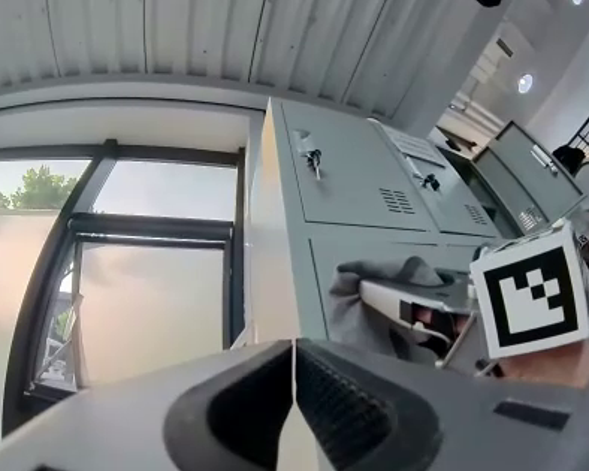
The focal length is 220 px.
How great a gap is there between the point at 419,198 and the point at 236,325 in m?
0.823

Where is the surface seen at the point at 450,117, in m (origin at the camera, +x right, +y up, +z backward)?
(3.837, 2.892, -4.496)

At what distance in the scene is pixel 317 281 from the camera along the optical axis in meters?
0.274

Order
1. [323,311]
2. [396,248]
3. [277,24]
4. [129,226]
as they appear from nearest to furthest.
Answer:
[323,311], [396,248], [129,226], [277,24]

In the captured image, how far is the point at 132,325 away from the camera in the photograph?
2.922ft

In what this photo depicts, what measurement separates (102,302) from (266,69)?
178.5cm

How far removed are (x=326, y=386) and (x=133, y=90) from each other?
5.988ft

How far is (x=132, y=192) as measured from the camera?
1.242 metres

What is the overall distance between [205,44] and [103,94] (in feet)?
2.538

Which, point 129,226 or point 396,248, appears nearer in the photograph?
point 396,248

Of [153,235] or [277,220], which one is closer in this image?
[277,220]

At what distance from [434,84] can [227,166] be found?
173.0cm

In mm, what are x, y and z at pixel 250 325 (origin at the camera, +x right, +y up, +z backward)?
(-124, -255, -608)

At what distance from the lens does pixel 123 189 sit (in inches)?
48.60

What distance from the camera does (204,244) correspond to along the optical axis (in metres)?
1.155

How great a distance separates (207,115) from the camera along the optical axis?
1325 mm

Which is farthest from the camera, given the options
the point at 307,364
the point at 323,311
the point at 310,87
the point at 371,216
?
the point at 310,87

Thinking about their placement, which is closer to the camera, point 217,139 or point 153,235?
point 153,235

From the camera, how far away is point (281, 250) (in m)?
0.328

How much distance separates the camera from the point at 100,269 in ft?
3.107

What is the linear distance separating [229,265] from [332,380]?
1024 mm

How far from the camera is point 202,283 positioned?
3.536ft

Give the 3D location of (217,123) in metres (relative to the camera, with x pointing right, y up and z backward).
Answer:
(-0.521, 0.759, -1.384)
